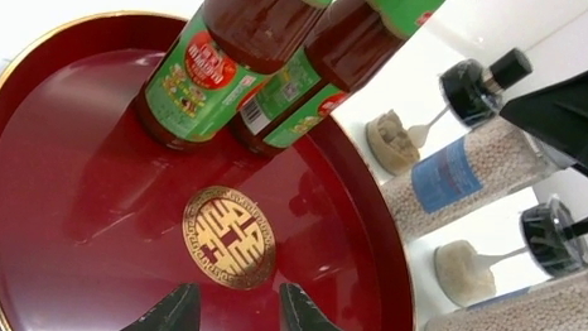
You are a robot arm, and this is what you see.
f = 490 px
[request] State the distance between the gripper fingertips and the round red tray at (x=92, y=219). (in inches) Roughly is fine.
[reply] about 5 inches
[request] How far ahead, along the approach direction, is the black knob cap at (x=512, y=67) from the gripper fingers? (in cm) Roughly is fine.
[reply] about 27 centimetres
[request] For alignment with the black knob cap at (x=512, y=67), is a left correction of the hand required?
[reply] no
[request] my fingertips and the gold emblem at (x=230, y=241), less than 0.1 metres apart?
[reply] no
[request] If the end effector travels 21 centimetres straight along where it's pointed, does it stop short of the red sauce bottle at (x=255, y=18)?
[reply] no
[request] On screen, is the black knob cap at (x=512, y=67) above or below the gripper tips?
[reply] above
